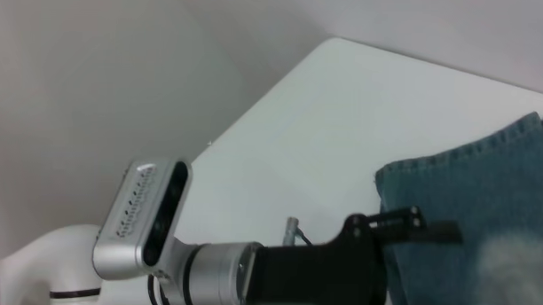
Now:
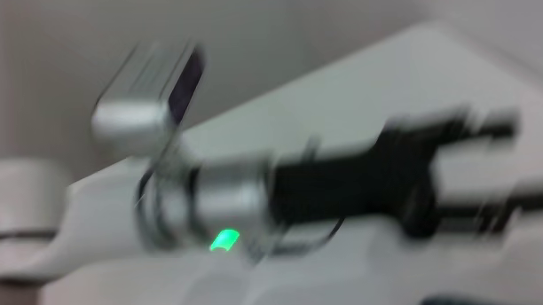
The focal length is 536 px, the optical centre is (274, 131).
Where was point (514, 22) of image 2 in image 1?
[379, 34]
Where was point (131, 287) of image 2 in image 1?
out of view
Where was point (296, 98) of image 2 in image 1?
[244, 140]
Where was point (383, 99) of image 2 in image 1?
[307, 119]
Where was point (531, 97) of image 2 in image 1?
[407, 83]
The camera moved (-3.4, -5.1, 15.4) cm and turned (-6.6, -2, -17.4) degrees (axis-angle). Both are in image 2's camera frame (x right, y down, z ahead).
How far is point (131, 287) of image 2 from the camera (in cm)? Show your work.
In image 1: out of view, so can't triangulate
Estimated depth ≈ 53.7 cm
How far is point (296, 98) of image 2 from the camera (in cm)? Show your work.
In image 1: (244, 140)
Lens distortion: small
Without the rotation = (244, 140) rotated by (6.6, 2, 17.4) degrees = (270, 72)
Shift in x = 270 - 296 = -26 px
Pixels from centre = 270 - 274 = -4 px
Depth = (focal length * move right - pixels from centre * move ahead) / shift = (536 * (-3.4) - (-4) * 15.4) / (-26) = (-1822.4 - (-61.6)) / (-26) = -1760.8 / (-26) = 67.7 cm
